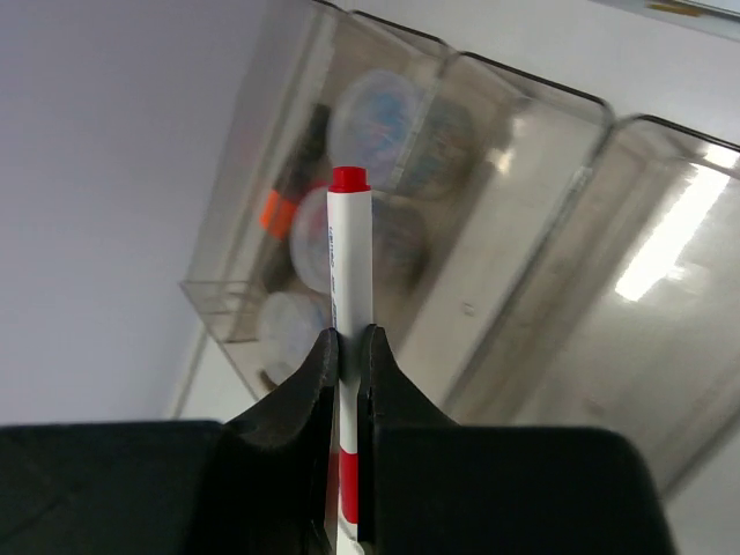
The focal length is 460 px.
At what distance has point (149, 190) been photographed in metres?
0.378

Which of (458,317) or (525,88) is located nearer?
(525,88)

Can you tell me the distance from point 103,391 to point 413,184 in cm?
42.5

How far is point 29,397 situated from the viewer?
1.393 feet

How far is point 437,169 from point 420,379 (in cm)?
12.5

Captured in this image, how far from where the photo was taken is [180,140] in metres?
0.367

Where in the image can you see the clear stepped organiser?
(544,231)

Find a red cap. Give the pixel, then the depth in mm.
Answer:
[349, 180], 131 mm

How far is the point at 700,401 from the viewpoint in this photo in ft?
0.593

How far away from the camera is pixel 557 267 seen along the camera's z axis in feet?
0.726

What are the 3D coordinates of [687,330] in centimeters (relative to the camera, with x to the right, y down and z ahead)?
(12.9, 2.0, 18.4)

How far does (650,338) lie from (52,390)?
1.638ft

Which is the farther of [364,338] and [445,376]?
[445,376]

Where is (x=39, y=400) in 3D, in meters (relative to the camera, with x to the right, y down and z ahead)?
(-0.320, 0.115, 0.435)

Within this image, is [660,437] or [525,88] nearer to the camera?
[660,437]

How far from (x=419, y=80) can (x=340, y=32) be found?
8.6cm

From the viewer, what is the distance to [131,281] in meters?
0.418

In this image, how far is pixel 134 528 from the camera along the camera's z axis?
30 mm

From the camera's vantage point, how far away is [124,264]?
0.404 metres
